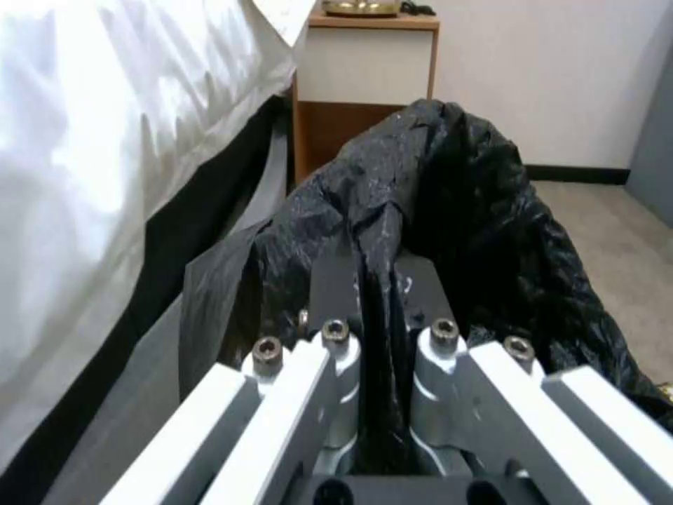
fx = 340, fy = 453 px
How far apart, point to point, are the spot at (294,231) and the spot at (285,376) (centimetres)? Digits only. 6.2
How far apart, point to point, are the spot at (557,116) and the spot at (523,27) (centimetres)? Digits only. 28.2
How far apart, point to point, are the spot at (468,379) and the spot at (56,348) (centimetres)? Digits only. 28.8
